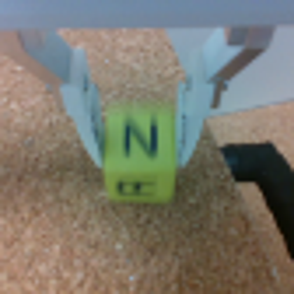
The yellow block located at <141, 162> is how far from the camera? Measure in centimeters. 17.5 cm
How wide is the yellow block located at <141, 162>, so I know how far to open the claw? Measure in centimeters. 3.2 cm
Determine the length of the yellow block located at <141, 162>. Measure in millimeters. 49 mm
